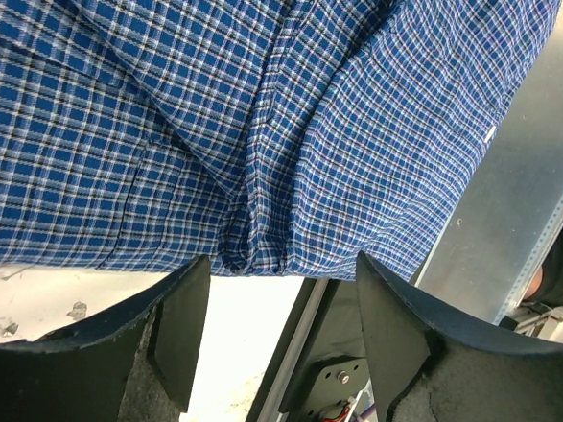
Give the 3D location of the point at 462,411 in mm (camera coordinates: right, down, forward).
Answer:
(30, 33, 61)

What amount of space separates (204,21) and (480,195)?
1.116 feet

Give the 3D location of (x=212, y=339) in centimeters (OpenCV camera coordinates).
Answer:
(-4.2, 7.8, 22.6)

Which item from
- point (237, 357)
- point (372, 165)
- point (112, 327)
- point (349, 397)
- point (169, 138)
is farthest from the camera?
point (349, 397)

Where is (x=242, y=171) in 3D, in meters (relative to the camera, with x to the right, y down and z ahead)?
(-0.017, -0.017, 0.159)

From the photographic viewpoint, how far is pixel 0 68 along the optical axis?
0.107m

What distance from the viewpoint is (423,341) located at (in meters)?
0.076

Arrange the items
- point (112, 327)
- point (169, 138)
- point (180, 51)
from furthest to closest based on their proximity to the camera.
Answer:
point (169, 138), point (180, 51), point (112, 327)

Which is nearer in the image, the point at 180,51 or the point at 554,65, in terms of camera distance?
the point at 180,51

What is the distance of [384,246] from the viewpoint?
244 mm

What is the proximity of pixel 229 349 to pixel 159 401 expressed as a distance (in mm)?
155

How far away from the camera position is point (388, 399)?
0.333 ft

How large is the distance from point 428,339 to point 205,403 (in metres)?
0.216

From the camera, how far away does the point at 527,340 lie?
0.067 meters

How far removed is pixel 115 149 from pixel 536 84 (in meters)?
0.390

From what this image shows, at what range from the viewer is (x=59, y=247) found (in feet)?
0.439

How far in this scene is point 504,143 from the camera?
1.185 feet

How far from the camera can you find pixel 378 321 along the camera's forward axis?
0.369 ft

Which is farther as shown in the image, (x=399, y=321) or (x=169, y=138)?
(x=169, y=138)

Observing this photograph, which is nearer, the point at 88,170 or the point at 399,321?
the point at 399,321

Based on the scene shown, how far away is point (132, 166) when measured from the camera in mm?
142

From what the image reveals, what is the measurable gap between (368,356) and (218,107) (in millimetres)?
105

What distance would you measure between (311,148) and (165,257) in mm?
80
